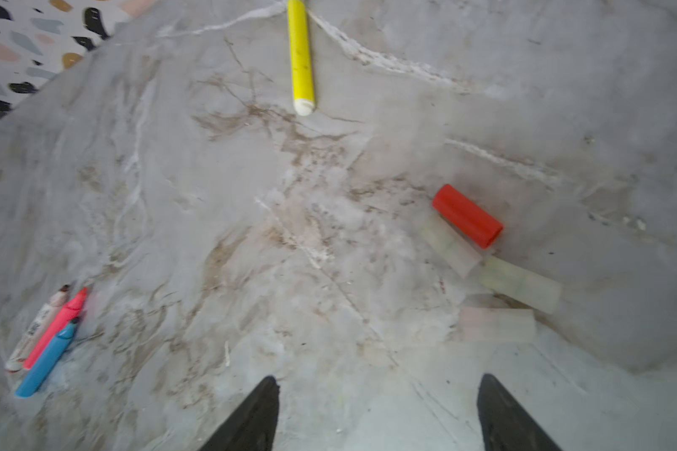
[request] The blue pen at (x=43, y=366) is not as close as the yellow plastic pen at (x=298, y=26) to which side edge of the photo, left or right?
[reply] Right.
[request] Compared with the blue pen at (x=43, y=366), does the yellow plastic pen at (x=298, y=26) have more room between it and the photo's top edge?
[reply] No.
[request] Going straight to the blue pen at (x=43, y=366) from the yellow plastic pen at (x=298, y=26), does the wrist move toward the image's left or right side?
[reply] Left.
